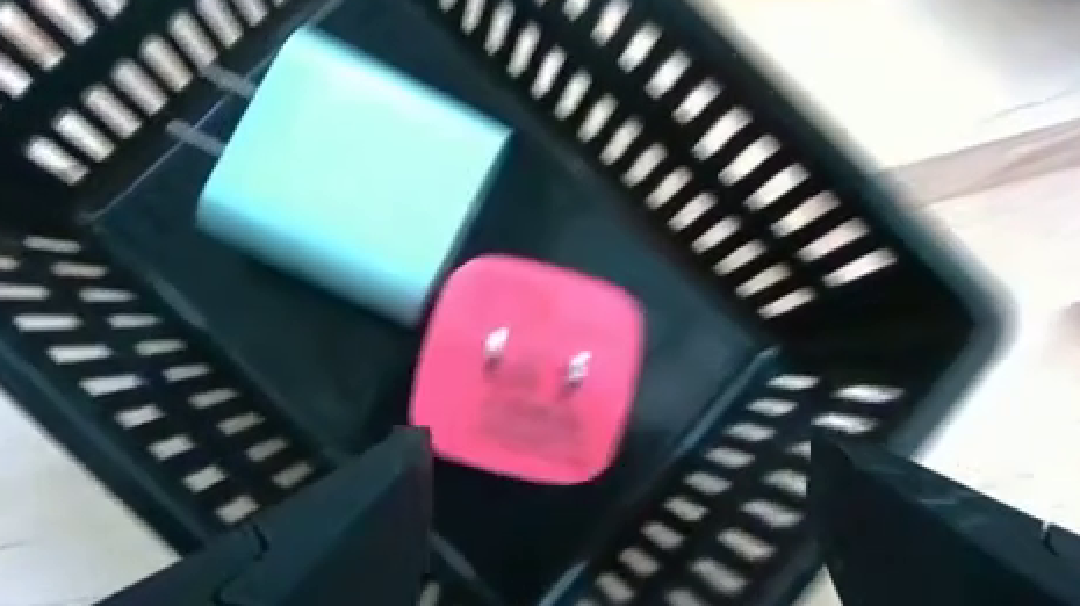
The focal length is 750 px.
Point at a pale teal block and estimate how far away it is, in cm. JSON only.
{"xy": [354, 170], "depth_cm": 14.3}
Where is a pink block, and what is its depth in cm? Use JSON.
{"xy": [530, 370], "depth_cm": 13.1}
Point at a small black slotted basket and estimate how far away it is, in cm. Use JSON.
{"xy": [923, 303], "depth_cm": 12.8}
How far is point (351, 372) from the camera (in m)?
0.164
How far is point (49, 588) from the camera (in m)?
0.155
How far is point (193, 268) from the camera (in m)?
0.163
